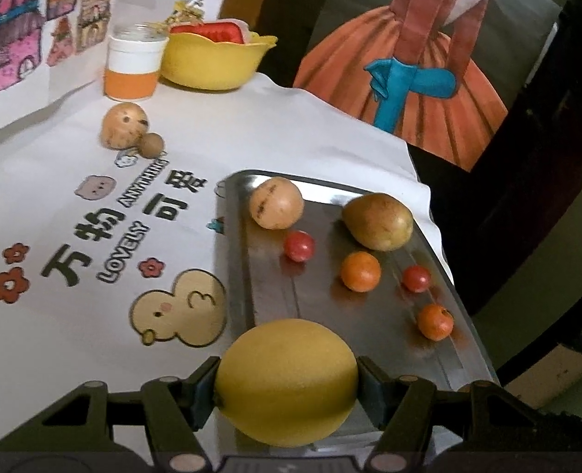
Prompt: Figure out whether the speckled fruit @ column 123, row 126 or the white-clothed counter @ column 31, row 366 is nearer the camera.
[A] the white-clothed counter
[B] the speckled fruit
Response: [A]

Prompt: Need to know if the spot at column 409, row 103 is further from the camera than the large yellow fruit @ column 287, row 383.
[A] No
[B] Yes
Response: [B]

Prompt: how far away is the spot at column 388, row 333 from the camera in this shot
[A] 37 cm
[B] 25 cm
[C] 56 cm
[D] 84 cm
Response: [B]

